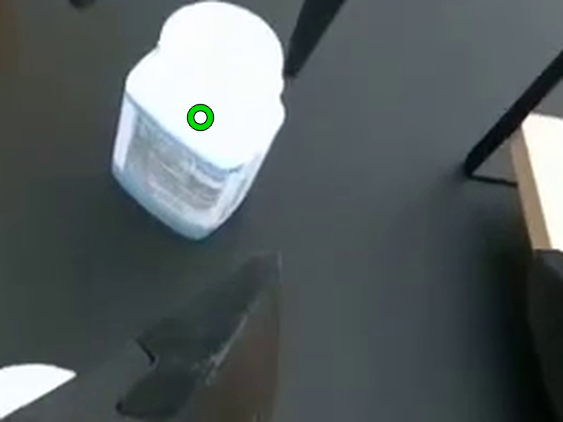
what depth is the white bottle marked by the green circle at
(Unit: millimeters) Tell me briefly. Somewhere near 223 millimetres.
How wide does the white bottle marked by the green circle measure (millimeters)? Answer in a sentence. It measures about 53 millimetres.
